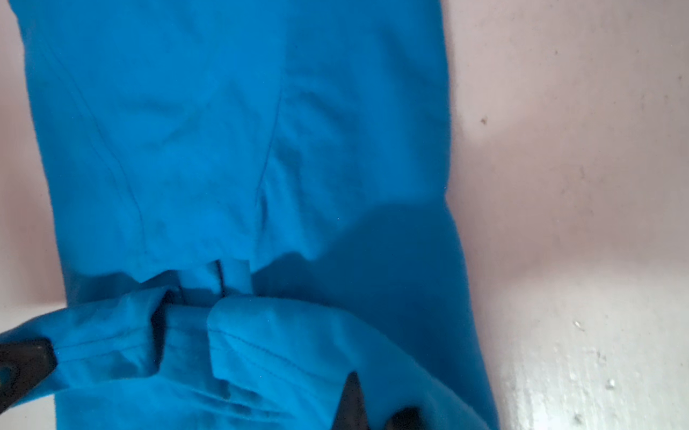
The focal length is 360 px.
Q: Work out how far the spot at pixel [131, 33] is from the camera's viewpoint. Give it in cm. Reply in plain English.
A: 17.0 centimetres.
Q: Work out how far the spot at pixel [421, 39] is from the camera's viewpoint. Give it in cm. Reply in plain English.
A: 12.4 centimetres.
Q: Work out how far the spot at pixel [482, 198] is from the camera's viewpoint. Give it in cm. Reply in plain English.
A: 12.8 centimetres.
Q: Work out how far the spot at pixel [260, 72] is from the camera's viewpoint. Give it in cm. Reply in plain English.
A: 14.2 centimetres.
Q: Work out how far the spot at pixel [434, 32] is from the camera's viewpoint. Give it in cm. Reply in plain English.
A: 12.2 centimetres.
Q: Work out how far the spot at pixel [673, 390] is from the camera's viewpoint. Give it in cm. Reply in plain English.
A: 11.3 centimetres.
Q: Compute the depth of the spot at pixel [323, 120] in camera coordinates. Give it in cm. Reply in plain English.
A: About 13.4 centimetres.
